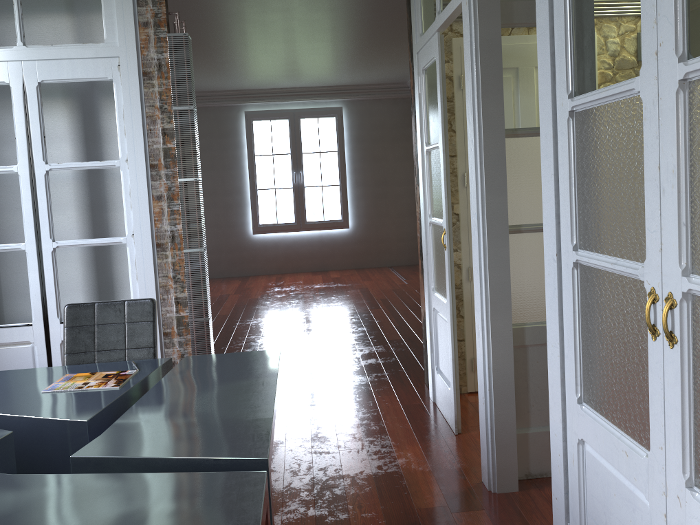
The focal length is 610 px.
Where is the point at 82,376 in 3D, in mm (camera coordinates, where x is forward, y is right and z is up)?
(2603, -1128, -477)

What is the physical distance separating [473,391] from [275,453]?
1.41 meters

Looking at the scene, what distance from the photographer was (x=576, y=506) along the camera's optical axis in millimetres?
1881

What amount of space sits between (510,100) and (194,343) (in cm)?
216

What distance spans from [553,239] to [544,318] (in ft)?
3.44

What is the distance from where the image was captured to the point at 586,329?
1748mm

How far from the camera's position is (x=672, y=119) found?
1.24 m

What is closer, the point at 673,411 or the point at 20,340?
the point at 673,411

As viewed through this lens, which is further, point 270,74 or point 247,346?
point 270,74

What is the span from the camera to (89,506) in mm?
1525

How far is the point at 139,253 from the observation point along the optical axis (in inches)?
135

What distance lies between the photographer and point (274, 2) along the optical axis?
5.11m

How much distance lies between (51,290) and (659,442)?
3133mm

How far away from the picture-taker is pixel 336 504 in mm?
2767

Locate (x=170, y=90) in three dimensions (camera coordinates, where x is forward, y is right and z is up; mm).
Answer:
(3341, -1001, 957)

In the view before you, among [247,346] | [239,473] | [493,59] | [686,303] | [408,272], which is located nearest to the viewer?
[686,303]

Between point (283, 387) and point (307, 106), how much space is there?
642 centimetres

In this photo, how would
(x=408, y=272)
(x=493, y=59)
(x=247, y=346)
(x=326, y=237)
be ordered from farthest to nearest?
(x=326, y=237) → (x=408, y=272) → (x=247, y=346) → (x=493, y=59)

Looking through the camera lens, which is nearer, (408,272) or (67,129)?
(67,129)

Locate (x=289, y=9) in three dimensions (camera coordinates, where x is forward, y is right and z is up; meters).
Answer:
(5.34, -0.54, 2.27)

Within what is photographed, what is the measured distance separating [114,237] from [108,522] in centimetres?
261

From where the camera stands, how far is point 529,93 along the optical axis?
8.79ft

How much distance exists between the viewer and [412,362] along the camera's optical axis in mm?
4780
